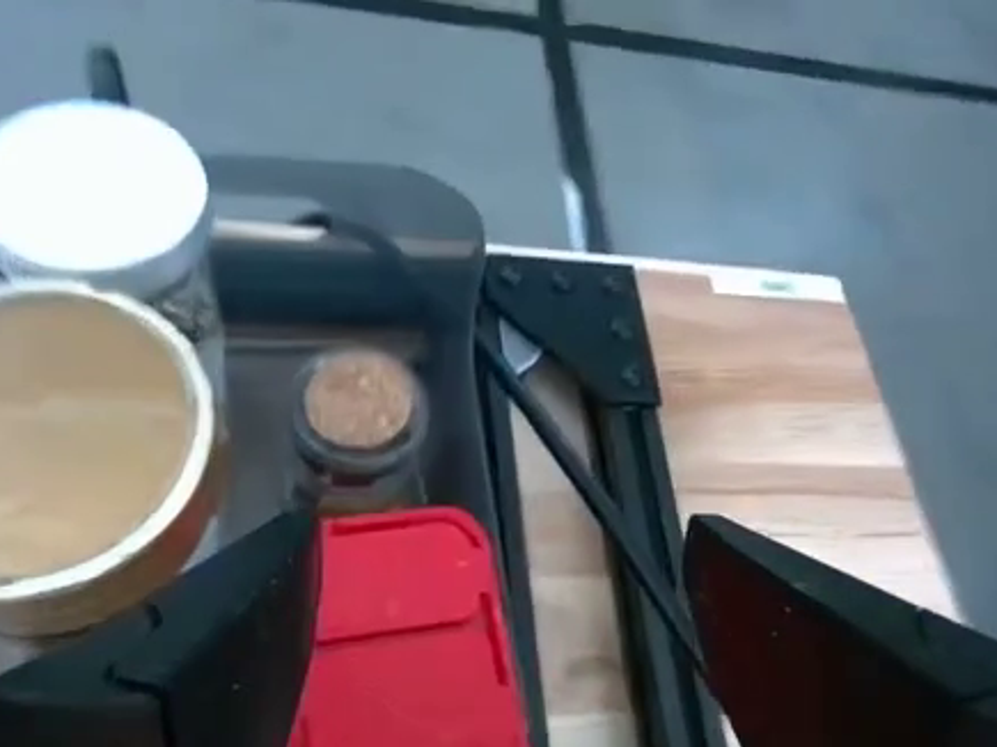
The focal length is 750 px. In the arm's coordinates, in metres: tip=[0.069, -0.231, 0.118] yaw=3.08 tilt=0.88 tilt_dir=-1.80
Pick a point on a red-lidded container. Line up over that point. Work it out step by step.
Red-lidded container: at (402, 642)
Going straight down, the gripper lands at: (440, 625)
Offset right in the image ≈ -0.008 m
Offset up in the image ≈ -0.003 m
Image right, in the arm's axes = (cos(yaw), sin(yaw)) = (cos(3.08), sin(3.08)) = (-0.998, 0.062)
Image up, in the arm's axes = (-sin(yaw), cos(yaw)) = (-0.062, -0.998)
Move = offset right × image right + offset up × image up = -0.008 × (-0.998, 0.062) + (-0.003) × (-0.062, -0.998) = (0.008, 0.002) m
New position = tip + move = (0.069, -0.231) + (0.008, 0.002) = (0.077, -0.229) m
Distance to move = √(0.008² + 0.002²) = 0.008 m
Lined up already (within 0.02 m)? 0.008 < 0.02, so yes
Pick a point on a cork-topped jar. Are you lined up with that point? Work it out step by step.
Cork-topped jar: at (363, 406)
Going straight down, the gripper lands at: (440, 625)
Offset right in the image ≈ -0.017 m
Offset up in the image ≈ 0.063 m
Image right, in the arm's axes = (cos(yaw), sin(yaw)) = (cos(3.08), sin(3.08)) = (-0.998, 0.062)
Image up, in the arm's axes = (-sin(yaw), cos(yaw)) = (-0.062, -0.998)
Move = offset right × image right + offset up × image up = -0.017 × (-0.998, 0.062) + 0.063 × (-0.062, -0.998) = (0.013, -0.064) m
New position = tip + move = (0.069, -0.231) + (0.013, -0.064) = (0.082, -0.295) m
Distance to move = √(0.013² + (-0.064)²) = 0.065 m
Lined up (within 0.02 m)? 0.065 ≥ 0.02, so no
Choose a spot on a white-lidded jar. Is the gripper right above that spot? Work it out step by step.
White-lidded jar: at (90, 189)
Going straight down, the gripper lands at: (440, 625)
Offset right in the image ≈ -0.079 m
Offset up in the image ≈ 0.077 m
Image right, in the arm's axes = (cos(yaw), sin(yaw)) = (cos(3.08), sin(3.08)) = (-0.998, 0.062)
Image up, in the arm's axes = (-sin(yaw), cos(yaw)) = (-0.062, -0.998)
Move = offset right × image right + offset up × image up = -0.079 × (-0.998, 0.062) + 0.077 × (-0.062, -0.998) = (0.074, -0.082) m
New position = tip + move = (0.069, -0.231) + (0.074, -0.082) = (0.143, -0.313) m
Distance to move = √(0.074² + (-0.082)²) = 0.110 m
Lined up (within 0.02 m)? 0.110 ≥ 0.02, so no
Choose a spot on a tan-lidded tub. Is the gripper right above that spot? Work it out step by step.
Tan-lidded tub: at (19, 447)
Going straight down, the gripper lands at: (440, 625)
Offset right in the image ≈ -0.078 m
Offset up in the image ≈ 0.019 m
Image right, in the arm's axes = (cos(yaw), sin(yaw)) = (cos(3.08), sin(3.08)) = (-0.998, 0.062)
Image up, in the arm's axes = (-sin(yaw), cos(yaw)) = (-0.062, -0.998)
Move = offset right × image right + offset up × image up = -0.078 × (-0.998, 0.062) + 0.019 × (-0.062, -0.998) = (0.077, -0.024) m
New position = tip + move = (0.069, -0.231) + (0.077, -0.024) = (0.146, -0.255) m
Distance to move = √(0.077² + (-0.024)²) = 0.081 m
Lined up (within 0.02 m)? 0.081 ≥ 0.02, so no
